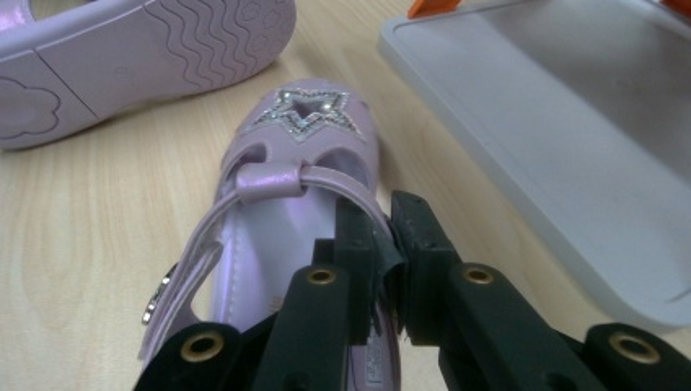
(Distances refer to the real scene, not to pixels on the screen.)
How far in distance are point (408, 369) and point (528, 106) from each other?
0.541 ft

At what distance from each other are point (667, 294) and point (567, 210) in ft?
0.154

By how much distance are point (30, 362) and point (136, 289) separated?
0.039 meters

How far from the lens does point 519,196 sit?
17.4 centimetres

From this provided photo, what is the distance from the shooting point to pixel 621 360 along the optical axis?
0.051 m

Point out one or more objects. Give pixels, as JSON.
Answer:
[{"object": "upright purple sandal", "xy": [286, 202]}]

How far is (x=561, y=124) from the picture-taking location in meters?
0.201

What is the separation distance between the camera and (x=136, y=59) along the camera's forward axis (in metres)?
0.172

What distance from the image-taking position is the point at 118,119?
199 millimetres

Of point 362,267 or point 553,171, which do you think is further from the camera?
point 553,171

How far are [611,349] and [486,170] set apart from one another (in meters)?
0.144

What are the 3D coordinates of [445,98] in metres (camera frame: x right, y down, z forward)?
(0.060, -0.058, 0.211)

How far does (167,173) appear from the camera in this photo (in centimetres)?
17.9

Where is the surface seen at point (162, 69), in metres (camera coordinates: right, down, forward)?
(-0.095, -0.065, 0.183)

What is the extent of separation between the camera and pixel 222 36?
18.6 centimetres

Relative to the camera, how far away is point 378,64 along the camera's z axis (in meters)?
0.245

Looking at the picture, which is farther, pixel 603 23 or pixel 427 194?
pixel 603 23

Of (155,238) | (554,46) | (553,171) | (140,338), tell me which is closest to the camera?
(140,338)
